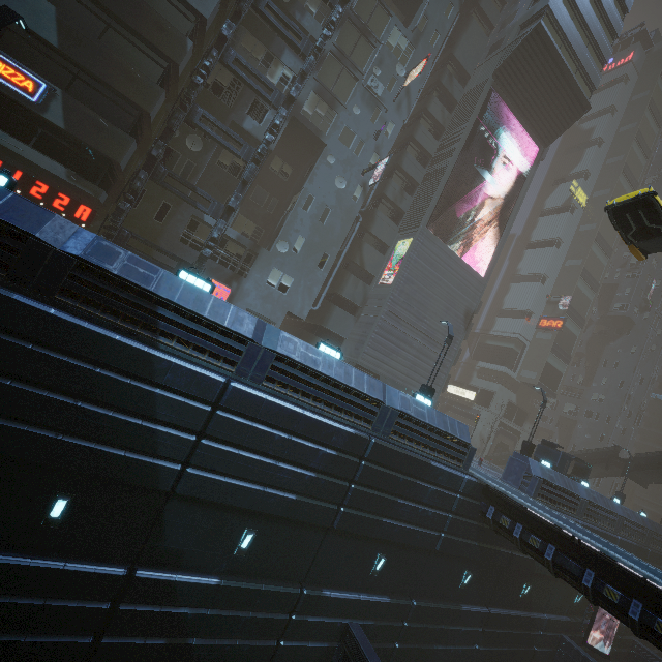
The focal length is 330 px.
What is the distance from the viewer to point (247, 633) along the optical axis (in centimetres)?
1128

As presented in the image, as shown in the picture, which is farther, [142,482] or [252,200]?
[252,200]

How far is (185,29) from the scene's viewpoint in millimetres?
17156

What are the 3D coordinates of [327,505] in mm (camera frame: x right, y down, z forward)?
(-134, 6438, 12227)

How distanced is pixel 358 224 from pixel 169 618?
24.3 meters

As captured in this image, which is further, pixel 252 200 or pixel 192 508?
pixel 252 200

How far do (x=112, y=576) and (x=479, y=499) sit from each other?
49.4 ft

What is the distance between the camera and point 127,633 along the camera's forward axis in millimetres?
9758

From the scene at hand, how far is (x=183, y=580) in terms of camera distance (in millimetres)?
10141

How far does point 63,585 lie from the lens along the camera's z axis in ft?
28.7

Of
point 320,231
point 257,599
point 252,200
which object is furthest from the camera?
point 252,200

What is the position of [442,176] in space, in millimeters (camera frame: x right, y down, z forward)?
(9228, -12833, 27469)

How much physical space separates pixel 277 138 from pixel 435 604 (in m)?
28.1

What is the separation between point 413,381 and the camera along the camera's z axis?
91.8 ft

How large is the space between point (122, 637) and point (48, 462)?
5.81 meters

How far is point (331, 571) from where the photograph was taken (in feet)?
42.1

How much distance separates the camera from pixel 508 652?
18.6m

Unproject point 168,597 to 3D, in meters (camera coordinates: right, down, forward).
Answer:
(-4.91, 8.03, 9.98)

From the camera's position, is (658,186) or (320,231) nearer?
(320,231)

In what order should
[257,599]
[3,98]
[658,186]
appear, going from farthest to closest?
[658,186] → [3,98] → [257,599]

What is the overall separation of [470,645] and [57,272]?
79.5ft

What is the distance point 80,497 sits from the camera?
8.89m

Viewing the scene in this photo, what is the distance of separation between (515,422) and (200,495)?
166 ft
